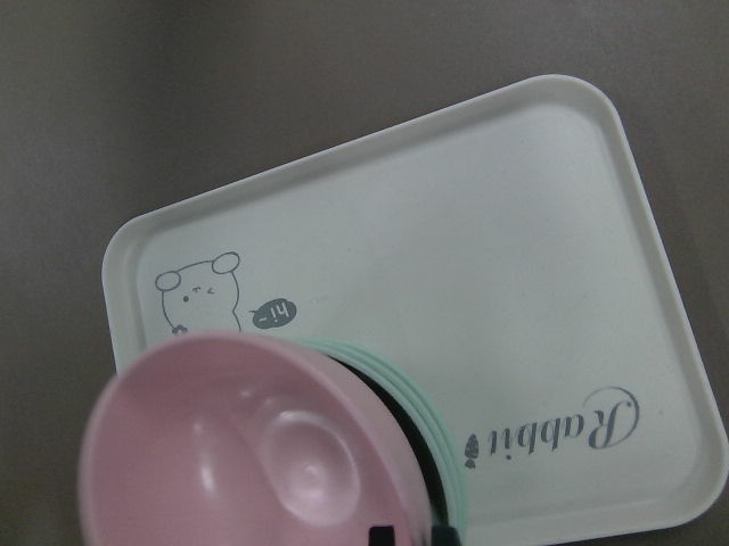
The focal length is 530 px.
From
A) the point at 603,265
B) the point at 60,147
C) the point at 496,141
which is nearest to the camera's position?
the point at 603,265

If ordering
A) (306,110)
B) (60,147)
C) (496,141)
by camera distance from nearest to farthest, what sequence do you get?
1. (496,141)
2. (306,110)
3. (60,147)

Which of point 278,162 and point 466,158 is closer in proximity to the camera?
point 466,158

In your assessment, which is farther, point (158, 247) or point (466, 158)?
point (158, 247)

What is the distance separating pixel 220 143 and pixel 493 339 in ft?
0.662

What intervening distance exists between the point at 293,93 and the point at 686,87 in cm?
20.9

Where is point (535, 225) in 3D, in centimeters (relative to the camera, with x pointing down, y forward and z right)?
(-2.3, 27.0, 8.7)

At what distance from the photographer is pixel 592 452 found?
25.2cm

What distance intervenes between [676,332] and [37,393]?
1.256ft

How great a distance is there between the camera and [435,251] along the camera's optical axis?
0.928 feet

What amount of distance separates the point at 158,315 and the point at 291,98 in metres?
0.157

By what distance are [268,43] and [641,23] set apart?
20.9 centimetres

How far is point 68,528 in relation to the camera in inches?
13.14

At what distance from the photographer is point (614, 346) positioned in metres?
0.254

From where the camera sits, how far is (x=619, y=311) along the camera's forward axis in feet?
0.837

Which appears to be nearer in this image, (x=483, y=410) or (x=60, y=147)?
(x=483, y=410)

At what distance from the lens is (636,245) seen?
10.06 inches

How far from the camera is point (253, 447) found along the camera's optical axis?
0.239 metres

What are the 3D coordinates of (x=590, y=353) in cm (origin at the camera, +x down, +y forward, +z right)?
(4.0, 25.7, 10.9)

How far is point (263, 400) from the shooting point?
0.231m

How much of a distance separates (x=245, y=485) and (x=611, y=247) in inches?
8.14

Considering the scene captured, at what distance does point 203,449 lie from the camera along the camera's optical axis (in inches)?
9.21

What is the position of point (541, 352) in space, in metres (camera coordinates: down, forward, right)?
(0.040, 0.263, 0.088)
